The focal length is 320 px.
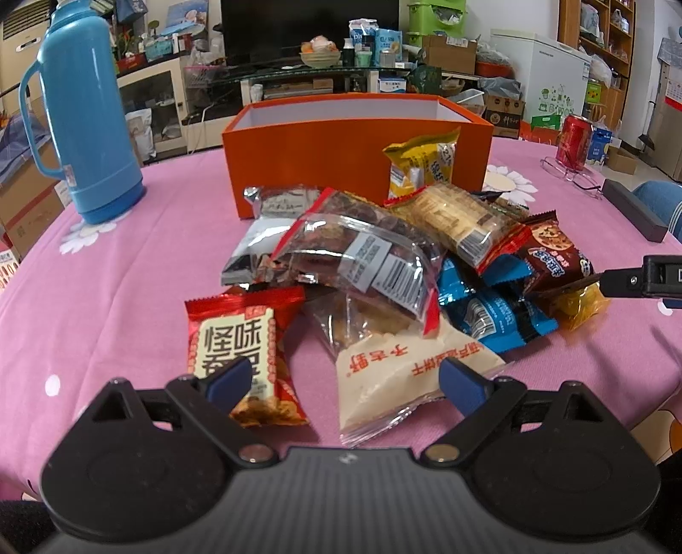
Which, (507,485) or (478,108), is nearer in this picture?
(507,485)

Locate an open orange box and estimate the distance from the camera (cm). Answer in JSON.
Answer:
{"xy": [354, 141], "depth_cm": 28.3}

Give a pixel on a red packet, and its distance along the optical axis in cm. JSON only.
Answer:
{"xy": [239, 341], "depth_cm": 17.6}

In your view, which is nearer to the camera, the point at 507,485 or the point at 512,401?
the point at 507,485

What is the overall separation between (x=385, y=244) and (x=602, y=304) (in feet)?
0.669

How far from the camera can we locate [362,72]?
1374 millimetres

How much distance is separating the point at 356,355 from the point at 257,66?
5.920 feet

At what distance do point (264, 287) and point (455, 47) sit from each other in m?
1.811

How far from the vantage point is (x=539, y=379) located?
0.182m

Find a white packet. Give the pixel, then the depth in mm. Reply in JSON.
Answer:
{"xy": [401, 367], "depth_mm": 152}

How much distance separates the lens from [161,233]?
320 mm

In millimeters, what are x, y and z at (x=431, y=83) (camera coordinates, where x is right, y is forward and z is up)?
(397, 1316, 994)

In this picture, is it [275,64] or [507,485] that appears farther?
[275,64]

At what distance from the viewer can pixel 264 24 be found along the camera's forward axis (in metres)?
1.255

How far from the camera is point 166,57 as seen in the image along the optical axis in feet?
3.681

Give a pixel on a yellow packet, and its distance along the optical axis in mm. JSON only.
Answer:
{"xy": [422, 164], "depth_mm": 253}

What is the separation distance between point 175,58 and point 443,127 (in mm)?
1642

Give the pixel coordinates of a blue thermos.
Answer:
(85, 115)

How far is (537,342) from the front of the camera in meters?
0.204

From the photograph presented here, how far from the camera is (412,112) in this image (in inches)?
16.05

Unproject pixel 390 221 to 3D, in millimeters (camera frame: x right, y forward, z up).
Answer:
(23, 188, 37)

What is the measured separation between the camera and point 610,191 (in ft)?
1.299
